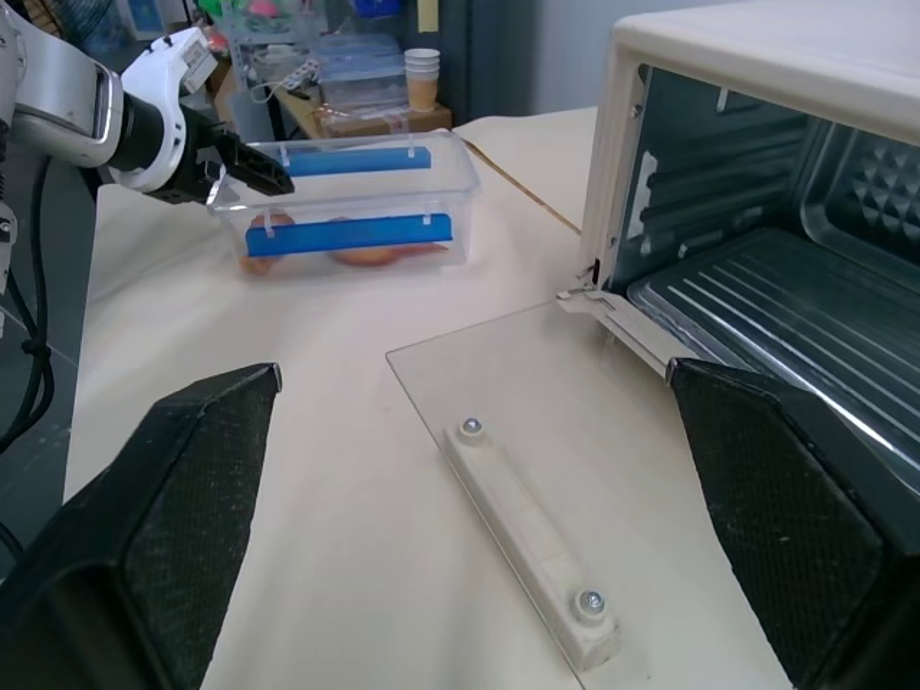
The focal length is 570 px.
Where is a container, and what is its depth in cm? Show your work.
Position in the image: (388, 197)
Opposite edges: (214, 213), (472, 197)
Apparent span = sqrt((472 - 214)^2 + (213 - 197)^2) = 258 px
True span: about 17.4 cm
Depth = focal length * true span / apparent span = 570 * 17.4 / 258 = 38.4 cm
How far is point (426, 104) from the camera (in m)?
0.98
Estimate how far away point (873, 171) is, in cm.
36.4
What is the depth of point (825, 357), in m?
0.30
